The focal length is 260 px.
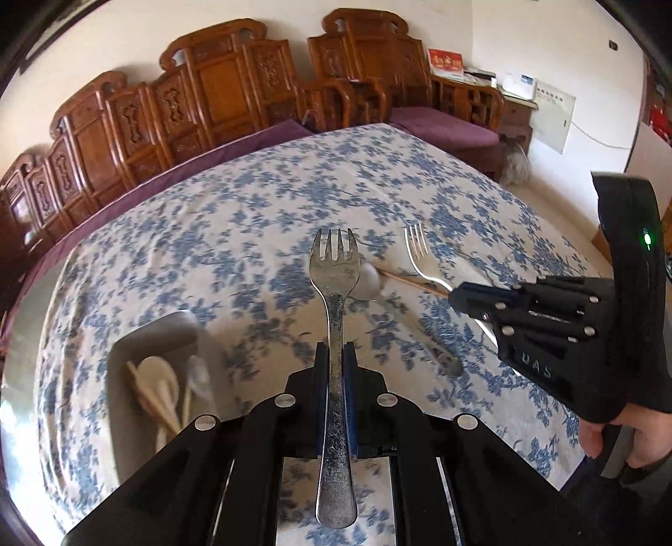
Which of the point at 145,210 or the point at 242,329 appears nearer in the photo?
the point at 242,329

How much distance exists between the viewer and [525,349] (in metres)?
0.10

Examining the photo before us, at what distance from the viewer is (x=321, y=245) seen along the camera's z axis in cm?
17.1

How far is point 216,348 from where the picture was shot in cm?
22.3

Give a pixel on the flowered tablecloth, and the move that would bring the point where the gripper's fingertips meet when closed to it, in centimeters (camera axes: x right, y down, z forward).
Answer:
(235, 219), offset (-15.9, -14.1, 24.9)

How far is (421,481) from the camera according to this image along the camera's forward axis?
4.6 centimetres

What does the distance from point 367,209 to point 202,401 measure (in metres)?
0.32

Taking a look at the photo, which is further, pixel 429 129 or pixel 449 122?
pixel 449 122

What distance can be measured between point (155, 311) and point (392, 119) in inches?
43.25

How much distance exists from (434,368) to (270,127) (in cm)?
124.1

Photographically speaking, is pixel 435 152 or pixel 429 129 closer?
pixel 435 152

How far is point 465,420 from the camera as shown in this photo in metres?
0.07

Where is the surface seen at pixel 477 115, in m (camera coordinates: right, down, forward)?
(0.729, -0.877, 0.968)

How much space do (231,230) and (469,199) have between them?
386 millimetres

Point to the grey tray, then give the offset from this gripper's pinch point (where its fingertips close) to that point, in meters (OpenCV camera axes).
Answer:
(147, 336), offset (-0.189, 0.016, 0.075)

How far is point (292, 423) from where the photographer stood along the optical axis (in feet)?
0.24

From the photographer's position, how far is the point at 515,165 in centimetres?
123.5

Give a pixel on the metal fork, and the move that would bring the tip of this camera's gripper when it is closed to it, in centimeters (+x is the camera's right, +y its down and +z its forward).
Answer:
[335, 273], offset (0.0, -4.2, 2.4)

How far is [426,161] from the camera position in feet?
1.52

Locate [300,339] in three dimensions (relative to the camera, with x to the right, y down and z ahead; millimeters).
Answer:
(-33, 52, 243)
